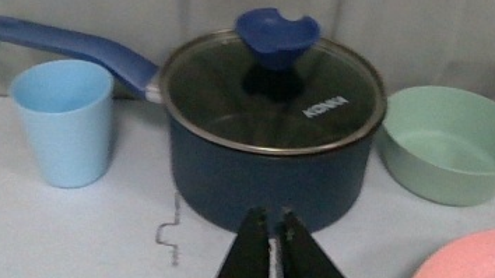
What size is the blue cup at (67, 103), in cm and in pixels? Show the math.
True size ≈ 10.2 cm
Edges: (51, 62), (97, 177)
Size in pixels = √((97 − 51)² + (177 − 62)²) = 124 px
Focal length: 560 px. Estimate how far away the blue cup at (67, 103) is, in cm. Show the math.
Depth = focal length × true size / size in pixels = 560 × 10.2 / 124 = 46.1 cm
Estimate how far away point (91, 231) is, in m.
0.423
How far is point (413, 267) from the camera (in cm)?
39.8
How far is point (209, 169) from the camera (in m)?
0.398
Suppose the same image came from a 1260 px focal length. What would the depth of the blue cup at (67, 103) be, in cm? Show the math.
Depth = focal length × true size / size in pixels = 1260 × 10.2 / 124 = 103.6 cm
